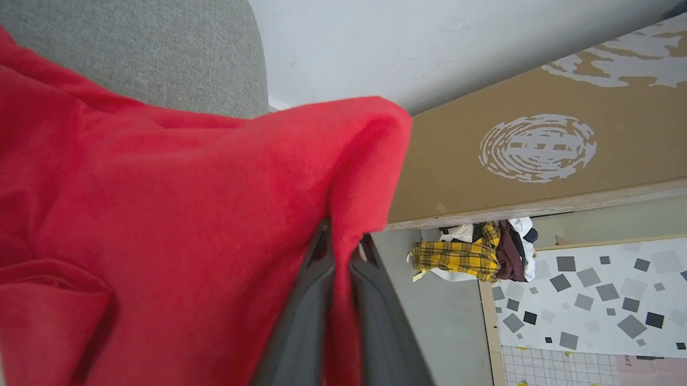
how far apart the brown board @ column 544, row 131 and the spot at column 183, row 69
21.1 in
Based on this photo, what's the distance between the spot at column 646, row 324 and the spot at column 650, row 229?
17.7 in
The brown board @ column 544, row 131 — depth?
18.4 in
